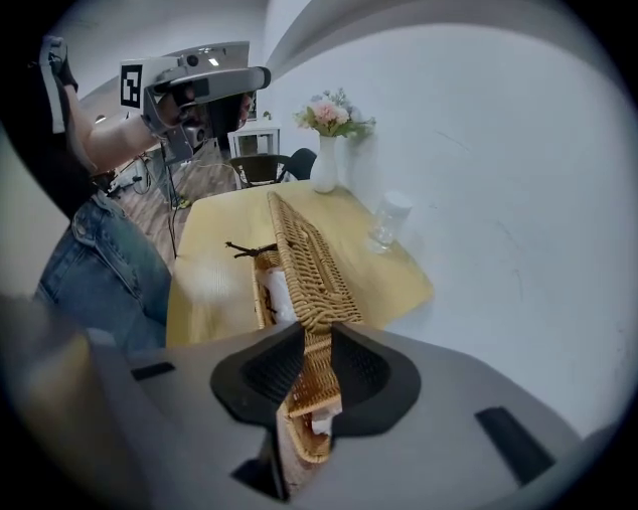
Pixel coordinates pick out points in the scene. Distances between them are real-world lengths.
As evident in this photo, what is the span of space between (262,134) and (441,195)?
6.224ft

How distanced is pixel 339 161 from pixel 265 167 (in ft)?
2.55

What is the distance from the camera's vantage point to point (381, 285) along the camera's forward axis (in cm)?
33.3

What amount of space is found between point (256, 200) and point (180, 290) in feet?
1.19

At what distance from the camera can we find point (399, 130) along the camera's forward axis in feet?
0.98

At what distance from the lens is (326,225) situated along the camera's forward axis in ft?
1.44

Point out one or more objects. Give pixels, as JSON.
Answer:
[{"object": "white cloth", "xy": [279, 295]}]

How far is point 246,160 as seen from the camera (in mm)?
959

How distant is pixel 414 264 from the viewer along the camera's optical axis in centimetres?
36.8

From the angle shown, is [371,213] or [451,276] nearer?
[451,276]

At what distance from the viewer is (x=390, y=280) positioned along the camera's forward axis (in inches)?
13.47

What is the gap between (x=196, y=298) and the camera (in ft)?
0.90

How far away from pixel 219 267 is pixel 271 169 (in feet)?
3.50

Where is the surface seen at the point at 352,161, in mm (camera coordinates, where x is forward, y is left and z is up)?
(501, -124, 346)

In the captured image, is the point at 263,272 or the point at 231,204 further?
the point at 231,204

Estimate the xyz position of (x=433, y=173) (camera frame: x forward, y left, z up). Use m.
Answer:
(0.266, -0.255, 0.181)

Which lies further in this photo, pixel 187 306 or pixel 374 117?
pixel 374 117

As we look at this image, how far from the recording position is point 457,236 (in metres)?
0.26
